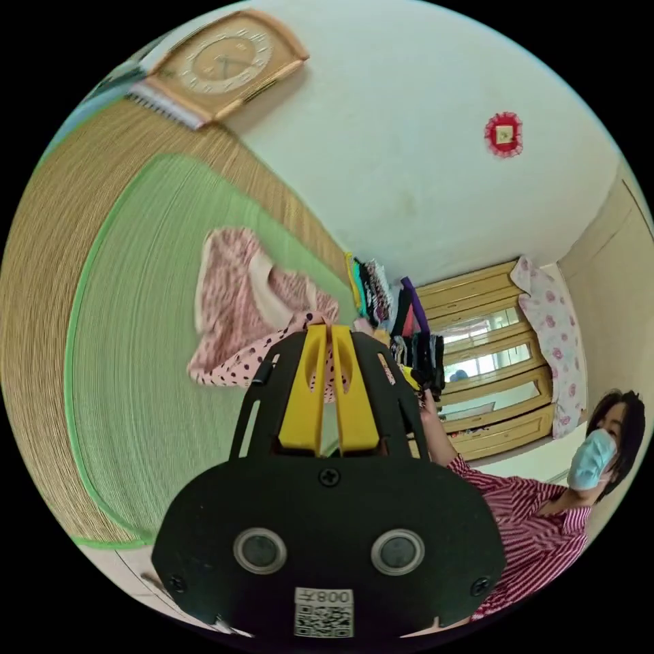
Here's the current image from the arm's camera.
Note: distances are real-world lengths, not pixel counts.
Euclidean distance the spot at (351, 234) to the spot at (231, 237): 879 mm
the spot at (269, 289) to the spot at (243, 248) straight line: 115 mm
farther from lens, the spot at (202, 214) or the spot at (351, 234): the spot at (351, 234)
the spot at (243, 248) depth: 384 mm
